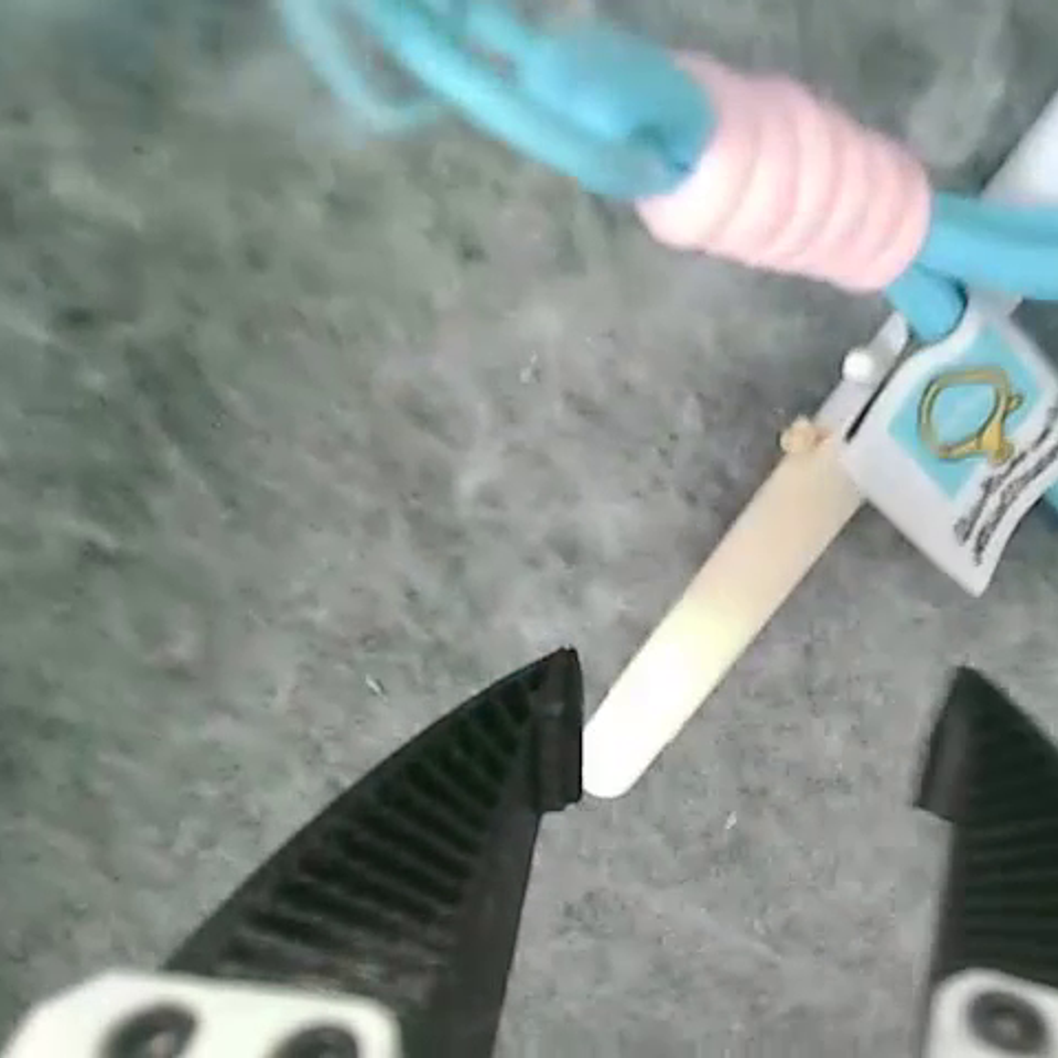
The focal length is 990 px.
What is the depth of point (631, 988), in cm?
18.2
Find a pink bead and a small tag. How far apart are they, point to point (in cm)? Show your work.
Pink bead: at (796, 192), depth ~ 9.1 cm
Small tag: at (973, 428), depth ~ 12.4 cm
Gap across the image ~ 3.2 cm
Depth gap = 12.4 - 9.1 = 3.3 cm
Straight-line distance = sqrt(gap across the image**2 + depth gap**2) = sqrt(3.2**2 + 3.3**2) = 4.6 cm
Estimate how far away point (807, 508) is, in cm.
13.8
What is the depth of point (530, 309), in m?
0.135
